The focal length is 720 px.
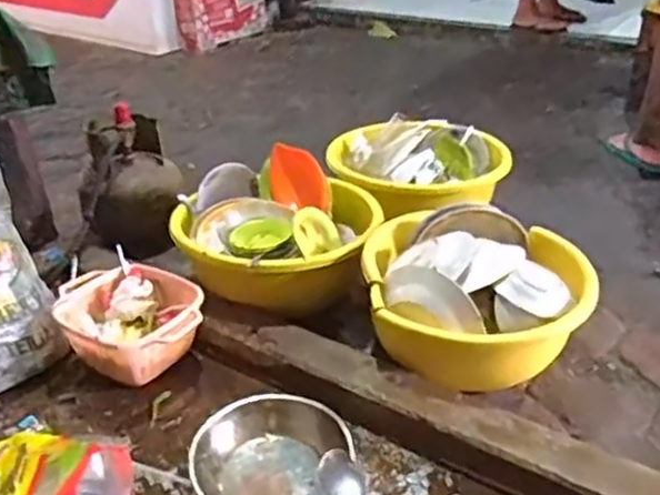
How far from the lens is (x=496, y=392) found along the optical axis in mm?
1247

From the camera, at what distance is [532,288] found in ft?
4.009

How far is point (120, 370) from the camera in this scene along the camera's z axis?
120.1cm

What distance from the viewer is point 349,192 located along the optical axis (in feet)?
4.999

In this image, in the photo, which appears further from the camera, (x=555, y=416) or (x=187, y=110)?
(x=187, y=110)

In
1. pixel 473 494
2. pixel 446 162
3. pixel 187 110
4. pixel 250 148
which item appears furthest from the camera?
pixel 187 110

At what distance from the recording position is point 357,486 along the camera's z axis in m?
0.518

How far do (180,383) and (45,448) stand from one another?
269 mm

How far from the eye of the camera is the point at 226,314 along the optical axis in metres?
1.438

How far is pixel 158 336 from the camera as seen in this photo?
47.82 inches

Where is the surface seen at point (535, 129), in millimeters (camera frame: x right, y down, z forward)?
(606, -349, 2206)

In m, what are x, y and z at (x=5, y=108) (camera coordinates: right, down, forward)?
(-0.676, -0.290, 1.484)

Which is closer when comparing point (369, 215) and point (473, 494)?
point (473, 494)

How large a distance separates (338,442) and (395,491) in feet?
0.370

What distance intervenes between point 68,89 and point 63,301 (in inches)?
65.87

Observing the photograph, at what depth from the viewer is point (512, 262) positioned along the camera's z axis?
1265 mm

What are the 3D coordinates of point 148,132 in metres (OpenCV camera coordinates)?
(-0.422, -0.267, 1.675)

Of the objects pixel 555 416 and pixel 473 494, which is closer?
pixel 473 494

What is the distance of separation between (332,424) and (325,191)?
554 mm

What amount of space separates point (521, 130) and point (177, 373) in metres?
1.369

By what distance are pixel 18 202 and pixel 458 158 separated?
1042mm

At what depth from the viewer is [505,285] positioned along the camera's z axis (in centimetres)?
122.6

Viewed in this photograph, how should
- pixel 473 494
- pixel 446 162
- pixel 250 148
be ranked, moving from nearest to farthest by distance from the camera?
pixel 473 494 → pixel 446 162 → pixel 250 148
